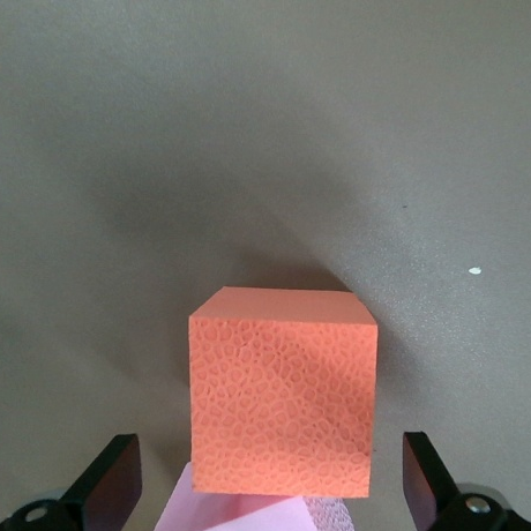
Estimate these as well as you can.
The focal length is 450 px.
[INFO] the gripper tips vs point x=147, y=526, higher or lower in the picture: higher
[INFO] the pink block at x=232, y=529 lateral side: left
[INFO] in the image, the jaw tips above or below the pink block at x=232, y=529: above
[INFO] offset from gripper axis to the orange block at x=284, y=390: 0.6 centimetres right / 2.8 centimetres up
